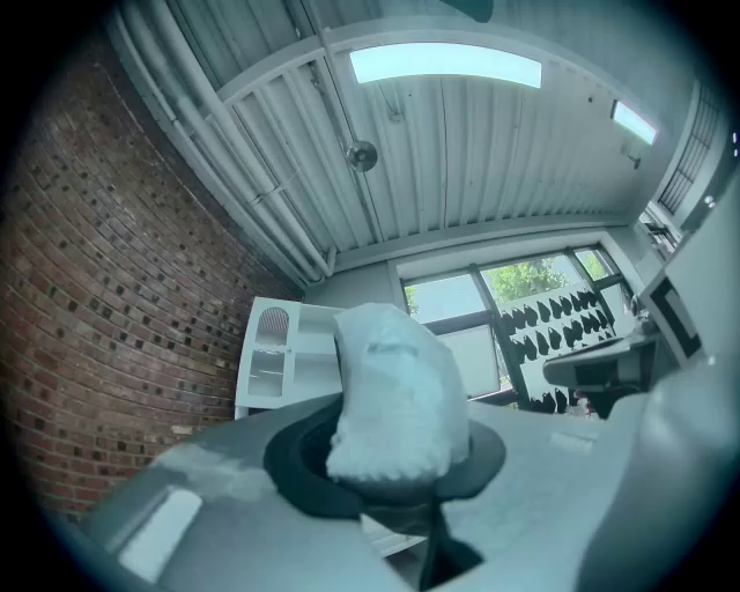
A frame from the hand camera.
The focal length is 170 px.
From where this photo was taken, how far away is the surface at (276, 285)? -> 5.2 ft
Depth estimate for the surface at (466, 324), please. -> 5.4 ft
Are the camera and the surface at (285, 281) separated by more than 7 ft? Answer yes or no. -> no
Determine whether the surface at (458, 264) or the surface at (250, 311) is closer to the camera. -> the surface at (250, 311)
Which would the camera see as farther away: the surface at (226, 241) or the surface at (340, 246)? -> the surface at (340, 246)
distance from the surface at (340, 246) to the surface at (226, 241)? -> 4.0 ft
